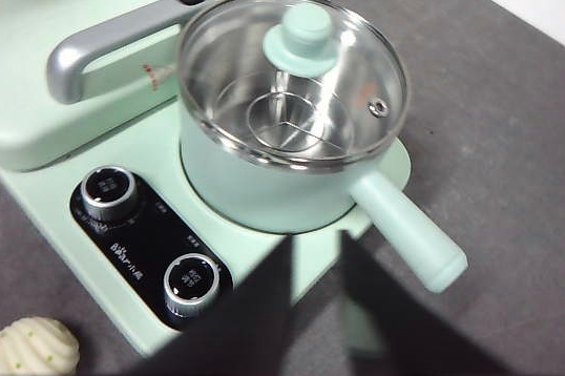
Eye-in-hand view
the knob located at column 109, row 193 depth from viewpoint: 31.0 centimeters.
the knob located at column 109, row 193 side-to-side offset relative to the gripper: Left by 13.4 centimeters.
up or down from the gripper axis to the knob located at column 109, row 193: Down.
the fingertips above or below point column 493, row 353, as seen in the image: Above.
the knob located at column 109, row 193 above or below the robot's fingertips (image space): Above.
